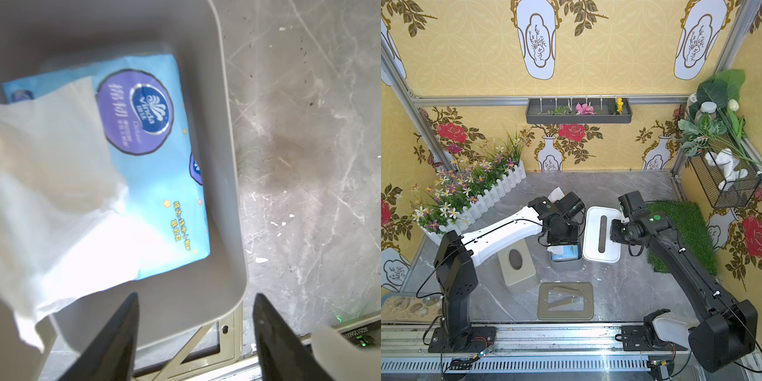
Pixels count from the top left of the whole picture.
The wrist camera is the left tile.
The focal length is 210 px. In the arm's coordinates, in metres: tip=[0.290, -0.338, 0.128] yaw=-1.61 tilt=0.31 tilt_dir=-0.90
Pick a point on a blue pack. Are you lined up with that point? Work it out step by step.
Blue pack: at (150, 184)
Spot straight below the gripper: (173, 239)
Offset right in the image ≈ -0.014 m
Offset up in the image ≈ 0.038 m
Image right, in the arm's axes = (cos(yaw), sin(yaw)) = (cos(-1.61), sin(-1.61)) = (-0.039, -0.999)
Image up, in the arm's axes = (-sin(yaw), cos(yaw)) = (0.999, -0.039)
Move = offset right × image right + offset up × image up = -0.014 × (-0.039, -0.999) + 0.038 × (0.999, -0.039) = (0.039, 0.013) m
New position = tip + move = (0.290, -0.338) + (0.039, 0.013) = (0.329, -0.325) m
Distance to move = √(0.039² + 0.013²) = 0.041 m
Lined up (within 0.02 m)? 0.041 ≥ 0.02, so no
